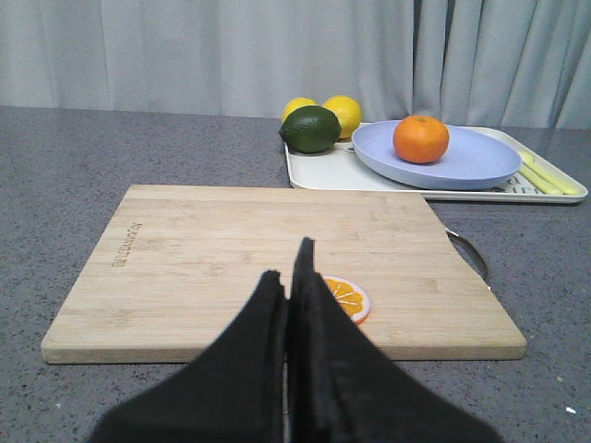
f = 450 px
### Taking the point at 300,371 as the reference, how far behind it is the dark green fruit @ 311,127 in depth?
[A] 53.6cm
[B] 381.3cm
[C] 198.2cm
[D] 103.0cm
A

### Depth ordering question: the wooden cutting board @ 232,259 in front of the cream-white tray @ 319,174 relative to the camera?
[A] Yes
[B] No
A

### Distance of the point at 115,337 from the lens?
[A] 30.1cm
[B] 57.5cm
A

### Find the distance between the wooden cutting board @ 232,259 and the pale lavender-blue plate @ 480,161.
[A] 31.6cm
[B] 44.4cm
B

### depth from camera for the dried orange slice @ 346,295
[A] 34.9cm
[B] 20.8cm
A

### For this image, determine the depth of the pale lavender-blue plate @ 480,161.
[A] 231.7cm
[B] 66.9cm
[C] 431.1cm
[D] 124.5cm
B

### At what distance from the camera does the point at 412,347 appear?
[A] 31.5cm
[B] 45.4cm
A

